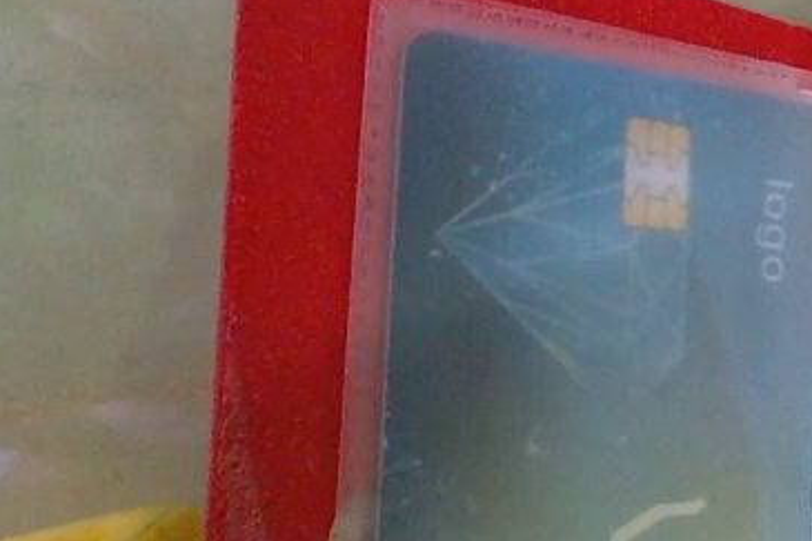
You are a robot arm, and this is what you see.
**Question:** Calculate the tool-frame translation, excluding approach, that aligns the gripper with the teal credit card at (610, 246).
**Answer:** 0.7 centimetres to the right, 2.8 centimetres up

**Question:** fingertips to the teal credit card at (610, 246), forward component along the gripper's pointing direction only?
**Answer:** 0.6 centimetres

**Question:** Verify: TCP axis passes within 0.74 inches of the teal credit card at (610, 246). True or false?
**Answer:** False

